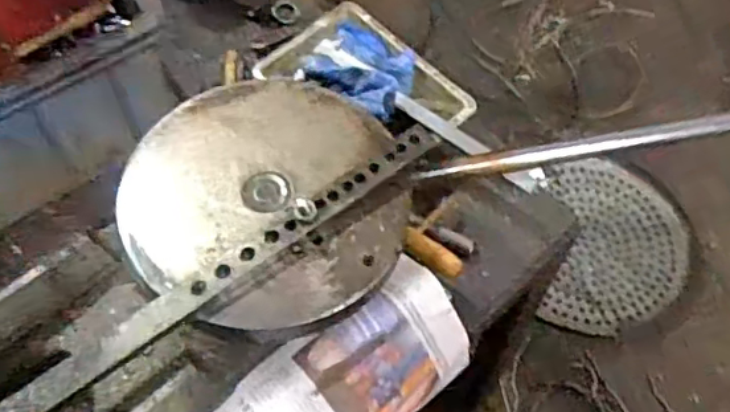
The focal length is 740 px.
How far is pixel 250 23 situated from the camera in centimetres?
75.5

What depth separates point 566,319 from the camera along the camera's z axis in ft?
4.508

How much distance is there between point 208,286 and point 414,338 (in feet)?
0.594

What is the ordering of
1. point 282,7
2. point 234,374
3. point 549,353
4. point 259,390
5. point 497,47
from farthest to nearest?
point 497,47 → point 549,353 → point 282,7 → point 259,390 → point 234,374

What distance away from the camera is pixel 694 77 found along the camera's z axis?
180.0cm

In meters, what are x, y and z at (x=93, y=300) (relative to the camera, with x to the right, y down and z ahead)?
(-0.183, 0.063, 0.500)

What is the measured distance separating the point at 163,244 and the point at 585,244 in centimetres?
110.8

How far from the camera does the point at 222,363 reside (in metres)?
0.474

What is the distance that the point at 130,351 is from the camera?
430 mm

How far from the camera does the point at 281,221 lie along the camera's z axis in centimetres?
47.4

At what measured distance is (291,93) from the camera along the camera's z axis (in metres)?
0.536

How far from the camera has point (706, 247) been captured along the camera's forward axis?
4.700 feet

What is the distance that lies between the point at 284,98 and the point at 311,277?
142mm

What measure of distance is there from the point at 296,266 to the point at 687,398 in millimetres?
1100

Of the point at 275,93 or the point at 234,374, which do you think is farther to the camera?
the point at 275,93

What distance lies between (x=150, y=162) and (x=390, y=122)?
213 millimetres

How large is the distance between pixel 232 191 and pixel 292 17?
0.321m

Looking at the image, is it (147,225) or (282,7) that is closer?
(147,225)

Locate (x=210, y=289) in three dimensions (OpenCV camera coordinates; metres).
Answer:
(-0.093, 0.050, 0.449)

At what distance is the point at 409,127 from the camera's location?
626 mm

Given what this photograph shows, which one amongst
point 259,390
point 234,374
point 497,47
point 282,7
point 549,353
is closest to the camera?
point 234,374

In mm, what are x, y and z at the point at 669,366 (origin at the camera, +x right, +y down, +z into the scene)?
(557, 292, 1354)
